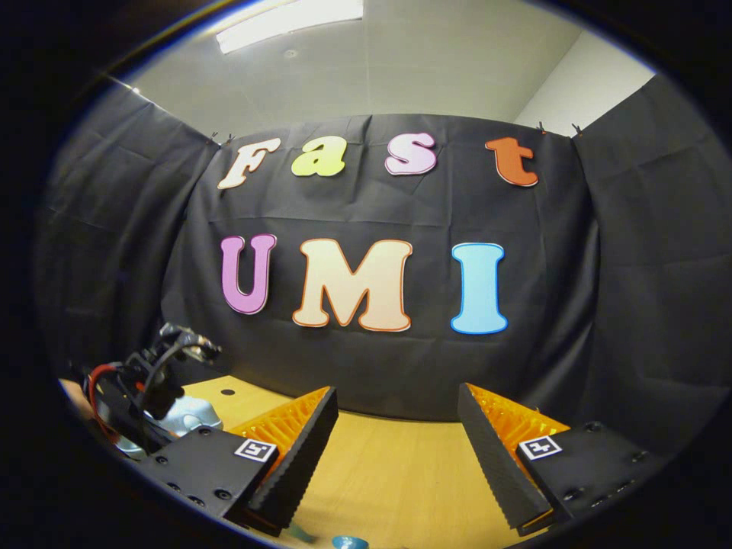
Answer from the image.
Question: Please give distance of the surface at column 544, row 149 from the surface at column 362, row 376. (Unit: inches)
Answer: 48.4 in.

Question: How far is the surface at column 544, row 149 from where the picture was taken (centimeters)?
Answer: 70.0 cm.

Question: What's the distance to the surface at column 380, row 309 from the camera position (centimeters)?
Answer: 72.9 cm.

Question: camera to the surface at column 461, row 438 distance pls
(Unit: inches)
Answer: 21.0 in.

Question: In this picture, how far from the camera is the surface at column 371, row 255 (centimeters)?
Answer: 77.1 cm.

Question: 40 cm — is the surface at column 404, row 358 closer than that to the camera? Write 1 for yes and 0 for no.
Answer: 0

